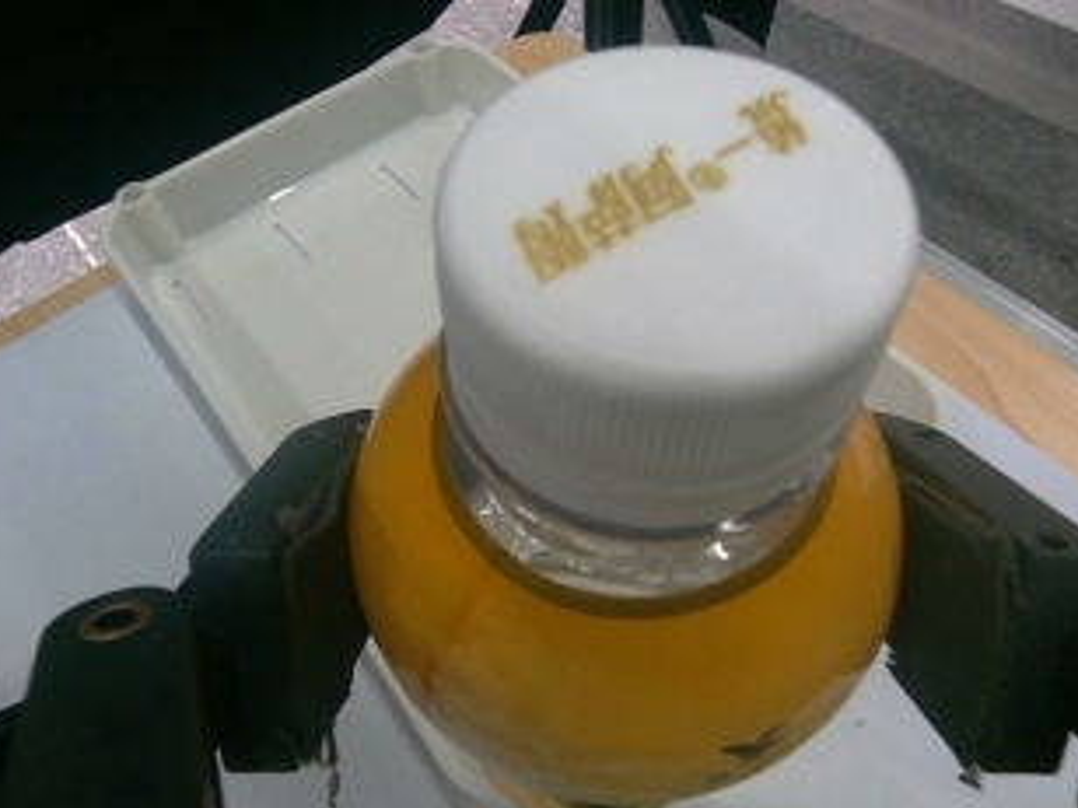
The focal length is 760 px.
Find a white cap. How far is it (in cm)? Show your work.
Pixel: (677, 215)
Edge pixels: (442, 288), (908, 288)
Size in the image = 908 - 442 = 466 px
Real size ≈ 3.1 cm
Depth = focal length · real size / size in the image = 760 · 3.1 / 466 = 5.1 cm
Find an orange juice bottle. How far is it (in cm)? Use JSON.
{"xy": [624, 522], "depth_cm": 6.0}
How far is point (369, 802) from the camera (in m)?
0.244
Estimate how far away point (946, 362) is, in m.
0.339
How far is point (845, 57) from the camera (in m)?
1.441
